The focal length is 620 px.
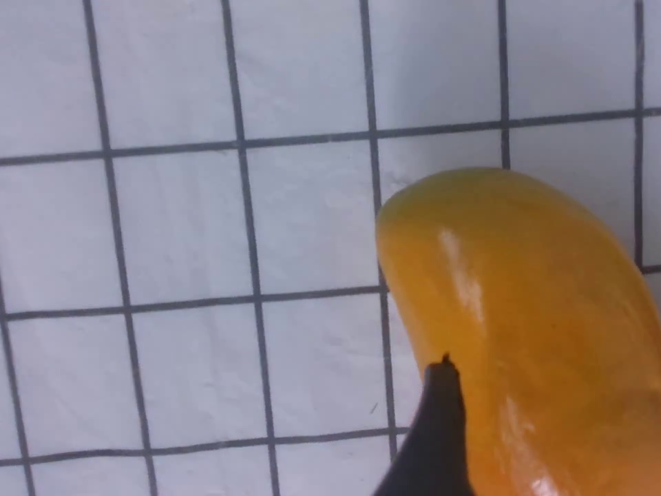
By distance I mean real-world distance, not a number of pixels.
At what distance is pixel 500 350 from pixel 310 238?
0.253 ft

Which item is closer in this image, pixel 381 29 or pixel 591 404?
pixel 591 404

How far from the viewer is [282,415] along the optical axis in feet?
0.694

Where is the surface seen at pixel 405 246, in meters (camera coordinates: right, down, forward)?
(0.019, 0.000, 0.160)

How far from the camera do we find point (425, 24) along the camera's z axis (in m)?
0.190

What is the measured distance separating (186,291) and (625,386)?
0.441 feet

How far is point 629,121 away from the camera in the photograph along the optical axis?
19.0cm

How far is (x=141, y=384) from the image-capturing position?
0.214 m

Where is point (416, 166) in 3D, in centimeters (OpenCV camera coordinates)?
(2.7, -2.6, 19.6)

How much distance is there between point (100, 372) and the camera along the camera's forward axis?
0.214 metres

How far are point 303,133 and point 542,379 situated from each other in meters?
0.102

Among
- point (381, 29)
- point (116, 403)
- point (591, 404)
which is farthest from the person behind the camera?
point (116, 403)

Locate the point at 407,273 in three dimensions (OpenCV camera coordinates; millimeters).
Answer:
(20, 7, 160)

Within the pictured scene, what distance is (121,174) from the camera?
202mm

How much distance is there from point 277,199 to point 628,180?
0.112 meters

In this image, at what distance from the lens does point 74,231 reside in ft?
0.677

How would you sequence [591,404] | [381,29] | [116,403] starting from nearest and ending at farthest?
[591,404] → [381,29] → [116,403]

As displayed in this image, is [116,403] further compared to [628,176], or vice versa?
[116,403]

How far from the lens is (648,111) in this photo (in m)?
0.190

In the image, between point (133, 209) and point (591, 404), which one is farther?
point (133, 209)

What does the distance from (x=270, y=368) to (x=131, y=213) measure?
0.067 metres

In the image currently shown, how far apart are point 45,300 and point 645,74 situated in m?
0.203

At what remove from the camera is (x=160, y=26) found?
195 millimetres
